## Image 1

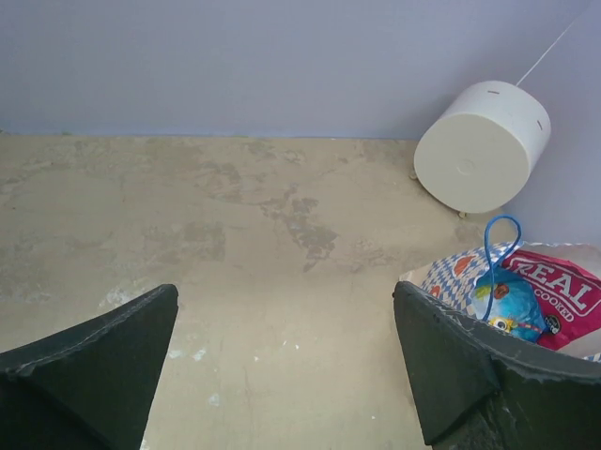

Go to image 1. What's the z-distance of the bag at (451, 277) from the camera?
52.2 centimeters.

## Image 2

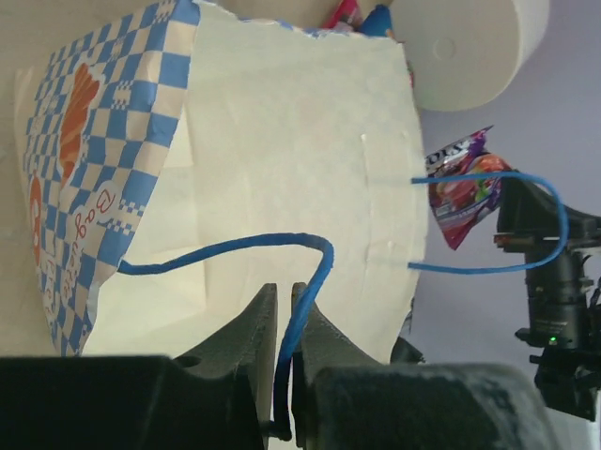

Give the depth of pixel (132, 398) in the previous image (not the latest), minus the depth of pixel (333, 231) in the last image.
-25.4 centimeters.

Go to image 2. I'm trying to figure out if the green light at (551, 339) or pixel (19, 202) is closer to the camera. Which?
Pixel (19, 202).

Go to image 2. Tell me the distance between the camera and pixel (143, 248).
40.4 centimeters.

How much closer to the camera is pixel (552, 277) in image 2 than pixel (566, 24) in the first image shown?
41.3 centimeters.

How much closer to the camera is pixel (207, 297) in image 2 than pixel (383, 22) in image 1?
20.8 centimeters.

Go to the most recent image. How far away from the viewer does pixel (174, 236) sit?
43.0 centimeters.

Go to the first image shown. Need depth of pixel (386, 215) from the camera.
81.6 centimeters.

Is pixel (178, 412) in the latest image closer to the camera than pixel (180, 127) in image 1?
Yes.

